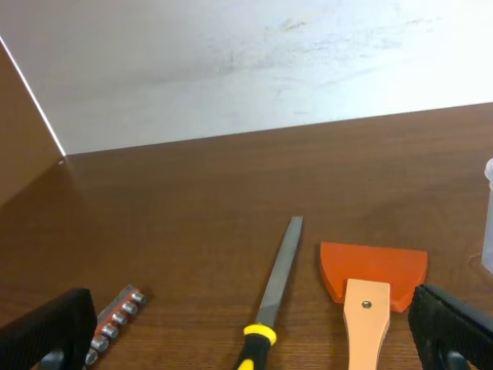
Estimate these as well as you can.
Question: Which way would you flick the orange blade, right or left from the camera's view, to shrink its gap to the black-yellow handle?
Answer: left

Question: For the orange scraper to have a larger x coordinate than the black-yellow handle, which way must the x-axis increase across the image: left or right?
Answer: right

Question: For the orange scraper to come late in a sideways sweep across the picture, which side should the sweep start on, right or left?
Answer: left

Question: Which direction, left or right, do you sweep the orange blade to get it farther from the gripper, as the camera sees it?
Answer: right

